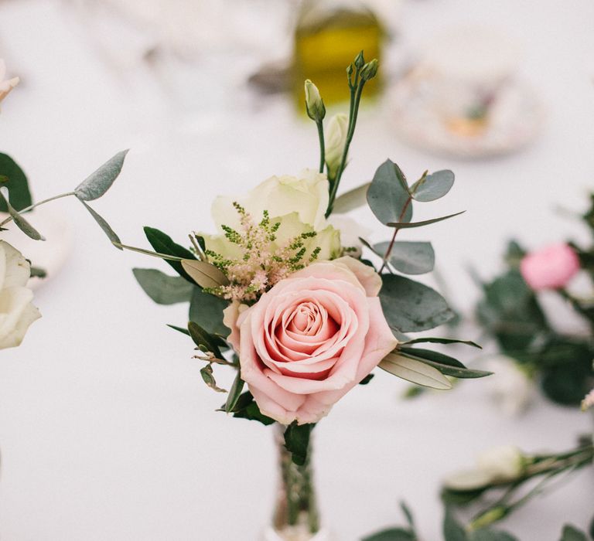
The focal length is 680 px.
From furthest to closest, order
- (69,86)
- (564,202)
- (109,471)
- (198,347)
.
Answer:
(69,86)
(564,202)
(109,471)
(198,347)

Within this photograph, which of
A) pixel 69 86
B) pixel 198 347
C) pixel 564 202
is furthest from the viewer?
pixel 69 86

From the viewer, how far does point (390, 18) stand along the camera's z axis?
1.30 m

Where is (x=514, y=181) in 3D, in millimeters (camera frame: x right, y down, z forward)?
(330, -135, 1024)

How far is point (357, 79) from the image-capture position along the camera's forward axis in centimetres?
38

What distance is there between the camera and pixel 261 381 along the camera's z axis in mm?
357

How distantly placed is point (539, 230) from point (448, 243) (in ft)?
0.45

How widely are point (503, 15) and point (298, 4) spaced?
511mm

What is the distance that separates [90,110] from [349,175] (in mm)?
464

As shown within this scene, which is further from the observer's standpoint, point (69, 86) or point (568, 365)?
point (69, 86)

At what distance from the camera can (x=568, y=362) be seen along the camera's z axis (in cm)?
73

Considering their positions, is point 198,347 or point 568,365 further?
point 568,365

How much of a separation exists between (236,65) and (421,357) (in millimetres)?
818

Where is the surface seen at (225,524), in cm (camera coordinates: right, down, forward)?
(-7, 24, 65)

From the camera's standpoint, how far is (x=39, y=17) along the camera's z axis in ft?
4.55

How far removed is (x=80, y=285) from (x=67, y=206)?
7.0 inches

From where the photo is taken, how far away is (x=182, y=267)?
0.39 meters

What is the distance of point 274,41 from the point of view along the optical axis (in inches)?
47.6

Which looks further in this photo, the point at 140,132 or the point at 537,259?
the point at 140,132

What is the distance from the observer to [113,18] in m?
1.29

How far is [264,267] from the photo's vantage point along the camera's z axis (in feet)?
1.26

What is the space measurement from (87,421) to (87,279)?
0.22 m

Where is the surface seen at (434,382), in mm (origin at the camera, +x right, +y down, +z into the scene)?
(77, 62, 377)
